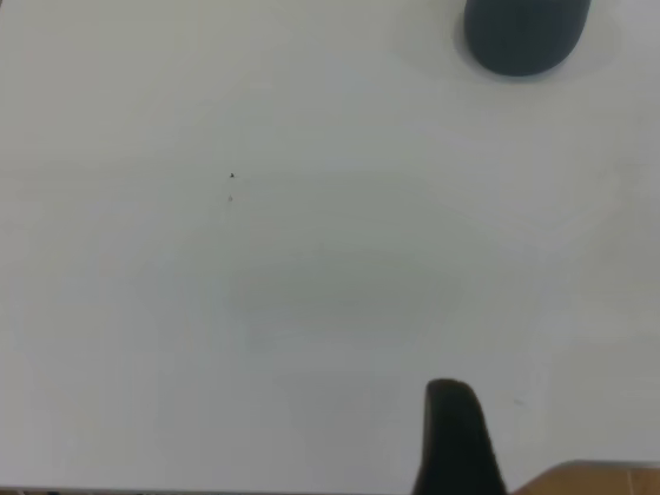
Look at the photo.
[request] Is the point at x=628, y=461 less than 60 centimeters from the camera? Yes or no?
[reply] Yes
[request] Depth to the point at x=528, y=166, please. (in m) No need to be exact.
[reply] About 0.56 meters from the camera.
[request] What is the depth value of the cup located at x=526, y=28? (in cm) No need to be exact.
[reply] Somewhere near 55 centimeters.
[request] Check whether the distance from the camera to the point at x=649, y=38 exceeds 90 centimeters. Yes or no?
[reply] No
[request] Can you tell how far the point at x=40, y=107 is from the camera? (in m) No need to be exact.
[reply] Somewhere near 0.59 meters.
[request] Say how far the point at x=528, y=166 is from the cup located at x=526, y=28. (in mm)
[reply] Close to 103 millimeters.
